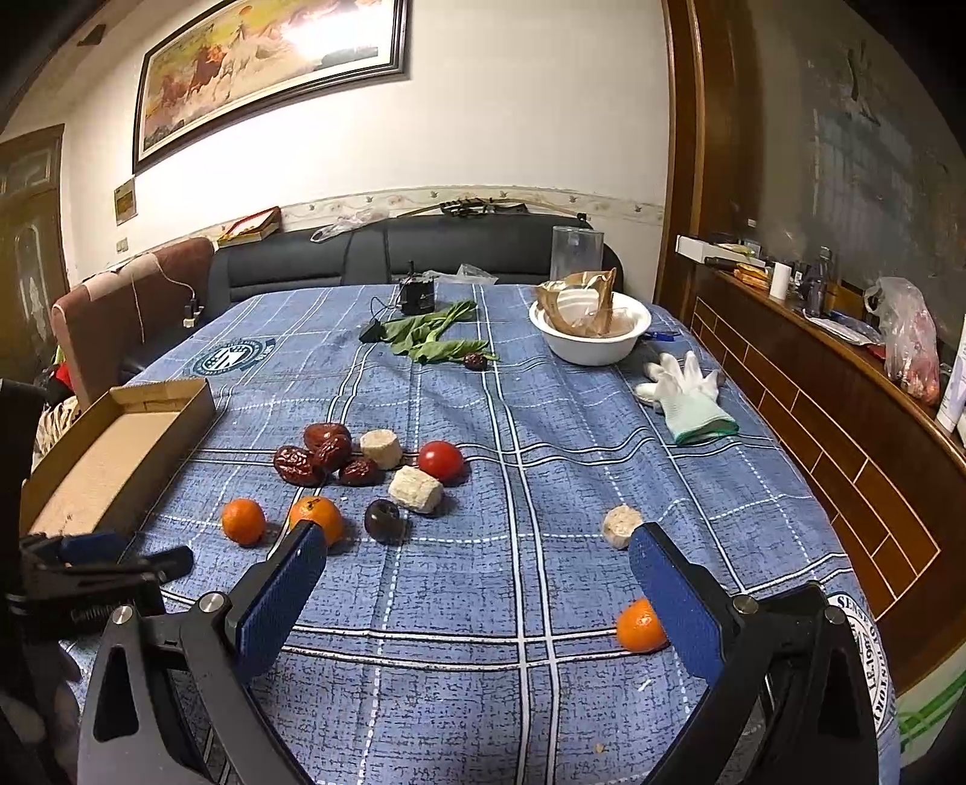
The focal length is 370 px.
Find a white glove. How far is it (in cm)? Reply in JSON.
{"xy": [689, 393], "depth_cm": 33.0}
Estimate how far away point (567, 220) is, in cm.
128.0
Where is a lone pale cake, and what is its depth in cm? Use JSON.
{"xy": [622, 526], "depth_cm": 21.4}
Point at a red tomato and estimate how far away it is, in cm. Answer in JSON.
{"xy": [441, 459], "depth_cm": 26.0}
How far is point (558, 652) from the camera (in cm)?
15.8
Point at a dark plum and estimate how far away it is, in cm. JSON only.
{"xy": [384, 520], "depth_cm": 21.4}
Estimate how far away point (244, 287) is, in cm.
137.6
